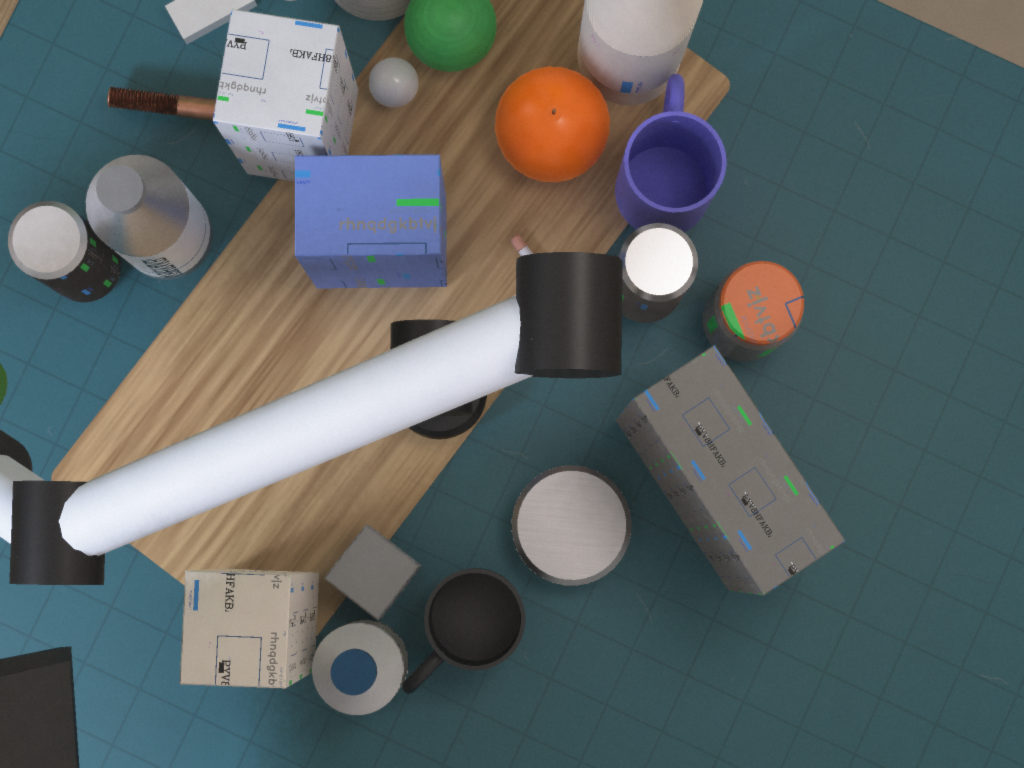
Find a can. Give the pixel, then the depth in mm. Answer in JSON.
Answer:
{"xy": [656, 271], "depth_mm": 1393}

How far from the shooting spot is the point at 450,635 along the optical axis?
150.1cm

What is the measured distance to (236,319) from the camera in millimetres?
1520

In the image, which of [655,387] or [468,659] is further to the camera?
[468,659]

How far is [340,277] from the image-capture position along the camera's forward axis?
1465 millimetres

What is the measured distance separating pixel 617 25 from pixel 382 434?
392 millimetres

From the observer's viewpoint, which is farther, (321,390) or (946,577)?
(946,577)

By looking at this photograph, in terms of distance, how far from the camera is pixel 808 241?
1.530 meters

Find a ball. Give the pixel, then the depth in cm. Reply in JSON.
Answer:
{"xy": [393, 82], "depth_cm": 149.9}

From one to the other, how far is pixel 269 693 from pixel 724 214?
0.479 meters

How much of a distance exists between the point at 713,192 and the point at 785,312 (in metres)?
0.095

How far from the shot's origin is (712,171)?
1.479 metres

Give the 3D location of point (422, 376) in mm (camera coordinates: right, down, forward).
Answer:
(-45, -4, 1051)

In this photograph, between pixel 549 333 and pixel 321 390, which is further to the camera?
pixel 321 390

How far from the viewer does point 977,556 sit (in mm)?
1512

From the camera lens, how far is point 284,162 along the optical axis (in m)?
1.456

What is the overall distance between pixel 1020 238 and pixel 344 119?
1.643 feet

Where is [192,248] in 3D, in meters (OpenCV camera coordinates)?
(-0.224, -0.095, 1.467)

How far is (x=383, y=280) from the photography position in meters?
1.483
